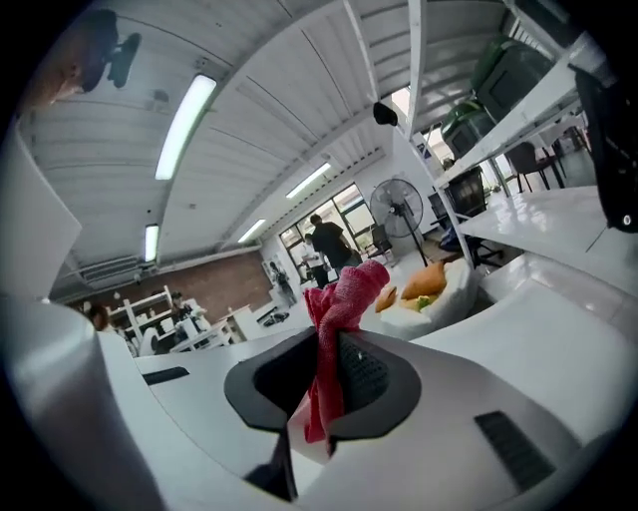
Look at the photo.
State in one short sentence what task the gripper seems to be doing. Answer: The gripper seems to be picking up or moving a cloth.
depth check: the bunched pink cloth @ (x=351, y=288) beyond the spot at pixel (x=200, y=208)? Answer: no
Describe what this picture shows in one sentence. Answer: A fisheye view shows a pinkish-red cloth at a dark-tipped gripper in a bright workshop-like room with a large fan, shelves, a beanbag-like seat with orange items, and people in the background.
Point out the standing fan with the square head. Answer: The standing fan's head is round, not square.
